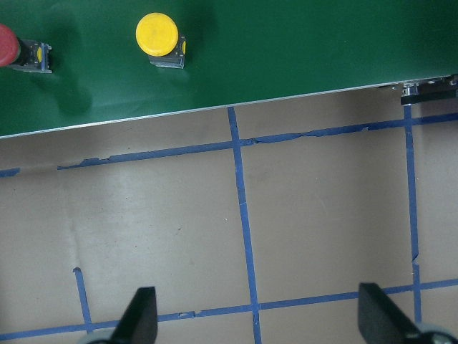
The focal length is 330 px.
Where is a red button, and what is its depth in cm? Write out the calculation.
Location: (5, 44)
Edges: (10, 29), (10, 64)
Size in pixels = 64 − 29 = 35 px
Physical size ≈ 3.3 cm
Distance = focal length × physical size ÷ size in pixels = 330 × 3.3 ÷ 35 = 31.1 cm
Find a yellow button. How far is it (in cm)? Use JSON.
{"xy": [157, 34], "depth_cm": 32.5}
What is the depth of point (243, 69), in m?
0.37
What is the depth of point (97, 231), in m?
0.47
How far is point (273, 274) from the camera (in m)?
0.48
